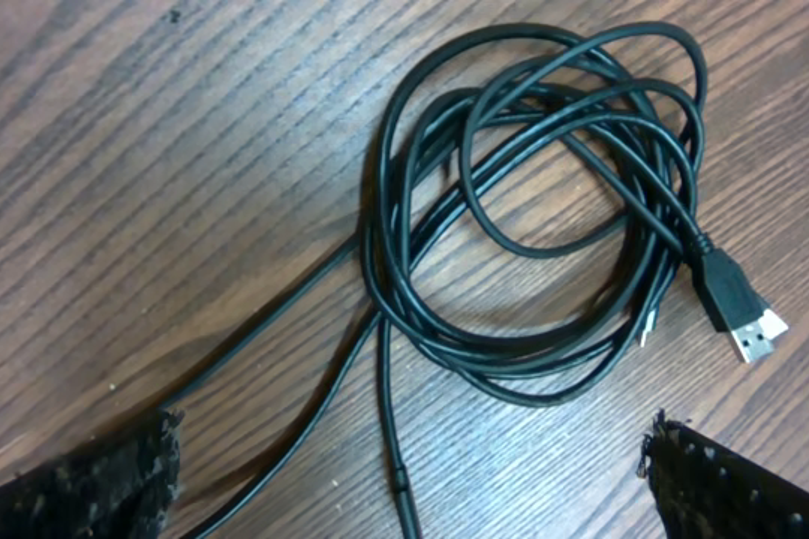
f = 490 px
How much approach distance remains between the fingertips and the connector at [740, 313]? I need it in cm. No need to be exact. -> 8 centimeters
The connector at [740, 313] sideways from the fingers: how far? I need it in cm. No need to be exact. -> right by 11 centimeters
